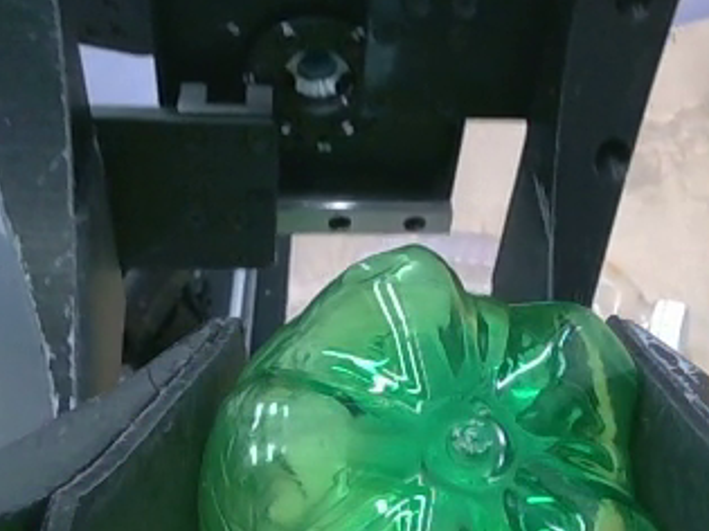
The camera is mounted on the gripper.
[INFO] pixel [199, 41] z-depth: 19.9 centimetres
[INFO] foreground pick, pixel [656, 86] vs pixel [696, 525]: pixel [696, 525]
[INFO] depth reading for pixel [451, 32]: 18.5 centimetres
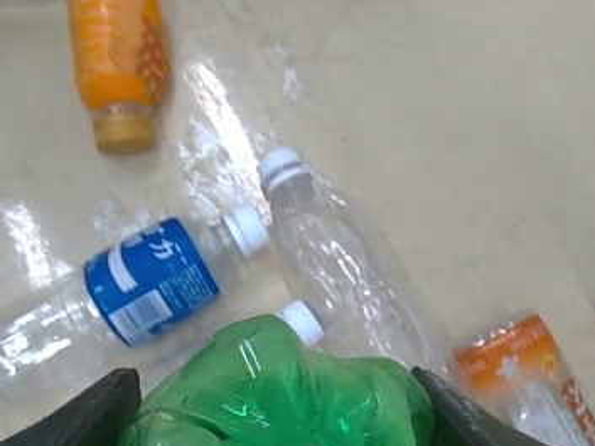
[INFO] pixel [489, 7] z-depth: 51.5 centimetres
[INFO] foreground pick, pixel [415, 253] vs pixel [128, 374]: pixel [128, 374]
[INFO] depth reading for pixel [358, 192]: 47.8 centimetres
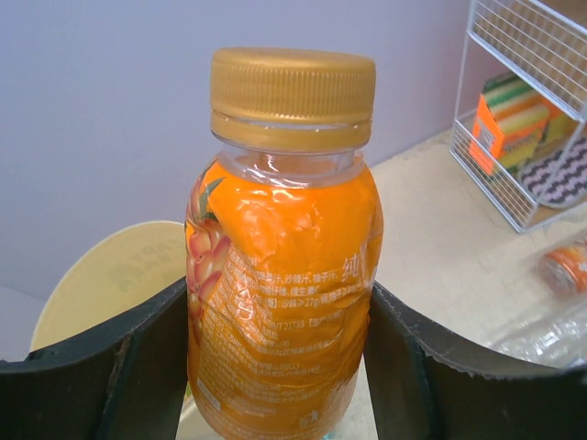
[INFO] pixel [247, 314] z-depth: 9.2 centimetres
[INFO] foreground pick, pixel [51, 82] vs pixel [120, 160]: pixel [51, 82]
[INFO] depth reading for pixel [346, 183]: 9.4 centimetres
